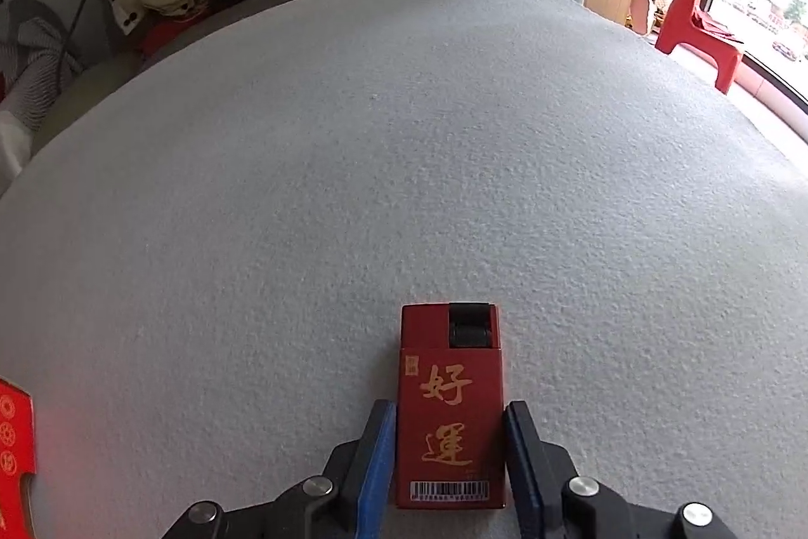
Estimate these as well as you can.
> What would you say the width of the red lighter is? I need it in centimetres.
3.2 cm
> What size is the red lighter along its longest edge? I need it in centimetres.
6.6 cm
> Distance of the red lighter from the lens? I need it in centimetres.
11.5 cm
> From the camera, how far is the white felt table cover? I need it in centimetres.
17.9 cm
